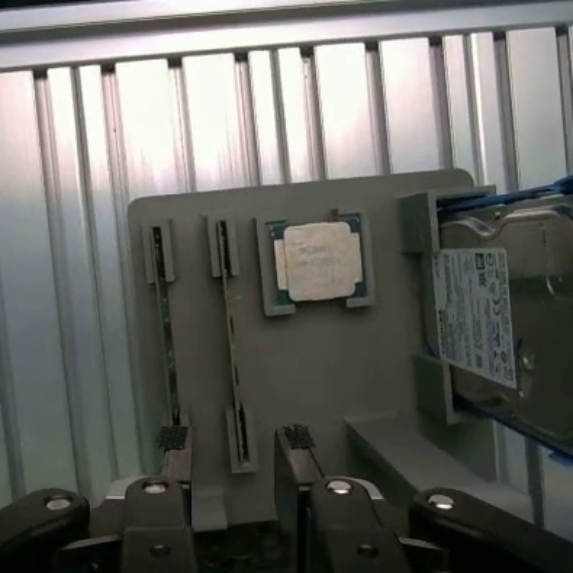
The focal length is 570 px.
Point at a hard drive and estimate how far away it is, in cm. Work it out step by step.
Position in the image: (546, 344)
Edges: (540, 196), (555, 450)
Span in the image = √((555 - 540)² + (450 - 196)²) = 254 px
Real span ≈ 10.2 cm
Distance from the camera = focal length · real span / span in the image = 570 · 10.2 / 254 = 22.9 cm
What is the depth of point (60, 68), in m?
0.34
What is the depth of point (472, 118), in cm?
34.9
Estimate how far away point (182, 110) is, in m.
0.34
